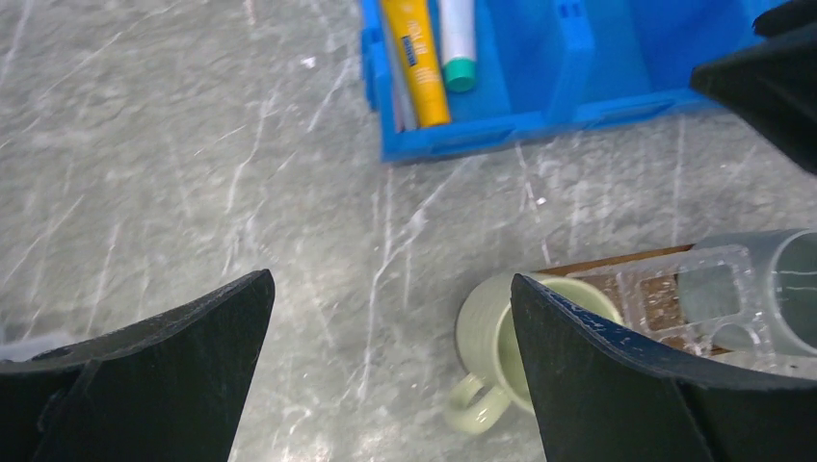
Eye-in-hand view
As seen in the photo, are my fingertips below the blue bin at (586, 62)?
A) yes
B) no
A
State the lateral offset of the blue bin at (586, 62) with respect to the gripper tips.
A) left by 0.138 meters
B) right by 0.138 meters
B
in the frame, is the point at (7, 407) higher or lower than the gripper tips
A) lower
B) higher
A
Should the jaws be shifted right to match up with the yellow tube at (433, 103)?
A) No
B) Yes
B
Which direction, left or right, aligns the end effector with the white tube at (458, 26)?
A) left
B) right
B
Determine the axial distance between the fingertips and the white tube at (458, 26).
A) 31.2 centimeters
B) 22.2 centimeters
A
